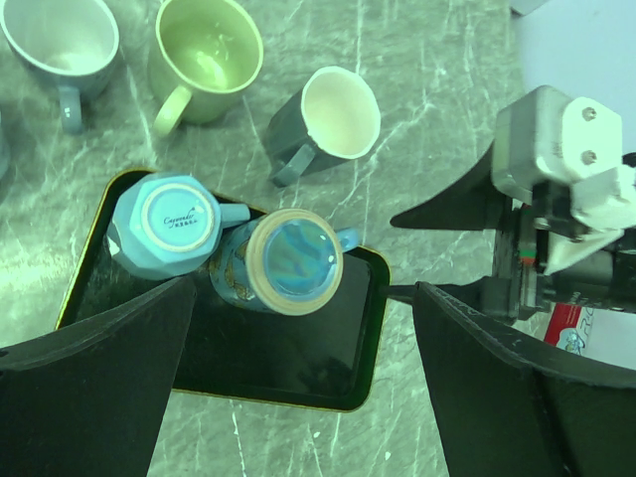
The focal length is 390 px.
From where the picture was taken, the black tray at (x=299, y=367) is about 418 mm away.
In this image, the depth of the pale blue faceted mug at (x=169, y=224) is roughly 261 mm.
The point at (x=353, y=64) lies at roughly 496 mm from the camera.
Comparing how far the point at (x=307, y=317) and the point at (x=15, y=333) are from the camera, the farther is the point at (x=307, y=317).
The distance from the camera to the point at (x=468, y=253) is 570 mm.
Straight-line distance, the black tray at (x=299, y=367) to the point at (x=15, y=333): 255 mm.
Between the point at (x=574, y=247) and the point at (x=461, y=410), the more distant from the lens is the point at (x=574, y=247).
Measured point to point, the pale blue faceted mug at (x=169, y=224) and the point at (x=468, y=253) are 447 mm apart.
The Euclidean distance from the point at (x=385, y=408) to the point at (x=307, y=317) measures 158 mm.
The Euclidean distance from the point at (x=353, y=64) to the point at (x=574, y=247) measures 387 mm.
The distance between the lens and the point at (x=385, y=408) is 471 mm.
